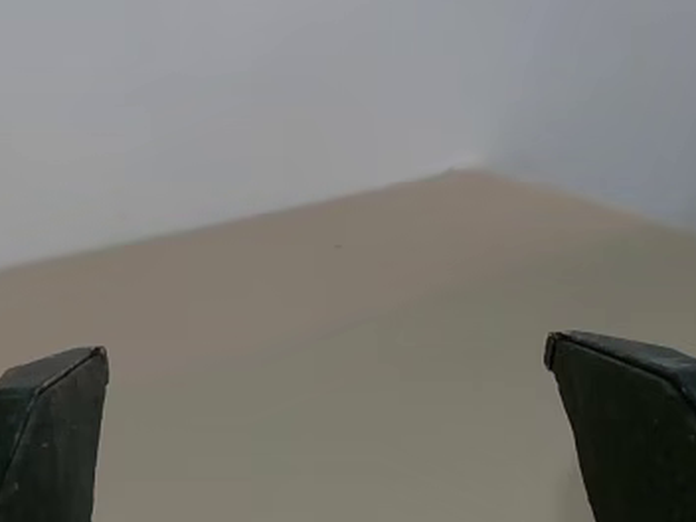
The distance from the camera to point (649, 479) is 8.3 cm.
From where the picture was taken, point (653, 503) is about 8.2 cm away.
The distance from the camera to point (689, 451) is 7.6 cm.
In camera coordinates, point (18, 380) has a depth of 8.0 cm.
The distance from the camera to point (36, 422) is 7.2 cm.
